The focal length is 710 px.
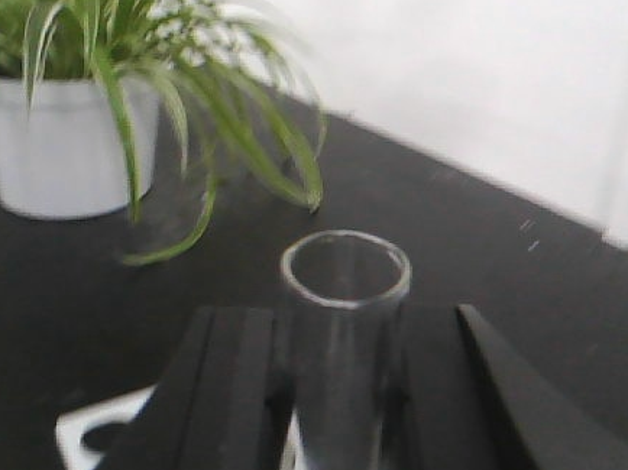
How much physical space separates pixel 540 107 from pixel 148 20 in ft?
1.268

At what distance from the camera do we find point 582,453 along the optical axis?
7.7cm

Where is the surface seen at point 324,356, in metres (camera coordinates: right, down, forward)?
(0.002, 0.017, 0.103)

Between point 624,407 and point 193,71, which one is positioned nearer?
point 624,407

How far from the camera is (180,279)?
57.3cm

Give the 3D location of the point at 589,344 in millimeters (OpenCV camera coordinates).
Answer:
(199, 79, 522)

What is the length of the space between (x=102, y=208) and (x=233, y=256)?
0.474ft

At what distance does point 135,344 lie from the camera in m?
0.498

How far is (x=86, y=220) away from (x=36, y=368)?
0.208 metres

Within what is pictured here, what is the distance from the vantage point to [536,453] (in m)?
0.076

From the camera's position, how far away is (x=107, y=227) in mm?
643

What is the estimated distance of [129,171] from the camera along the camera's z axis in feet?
1.579

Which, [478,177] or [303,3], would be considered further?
[303,3]

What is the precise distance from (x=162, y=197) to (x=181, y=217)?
5.0cm

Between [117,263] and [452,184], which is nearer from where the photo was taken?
[117,263]

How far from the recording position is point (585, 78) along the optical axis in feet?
2.145

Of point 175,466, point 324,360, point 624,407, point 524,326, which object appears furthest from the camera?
point 524,326

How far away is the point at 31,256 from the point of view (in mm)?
595

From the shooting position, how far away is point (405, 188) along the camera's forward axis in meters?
0.749

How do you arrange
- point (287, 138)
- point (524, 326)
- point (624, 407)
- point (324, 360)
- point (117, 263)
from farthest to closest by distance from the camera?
point (287, 138) > point (117, 263) > point (524, 326) > point (624, 407) > point (324, 360)

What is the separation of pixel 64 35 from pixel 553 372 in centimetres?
44.9

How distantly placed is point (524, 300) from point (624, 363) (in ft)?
0.297

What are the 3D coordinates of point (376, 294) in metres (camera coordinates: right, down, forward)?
(0.010, 0.009, 0.111)
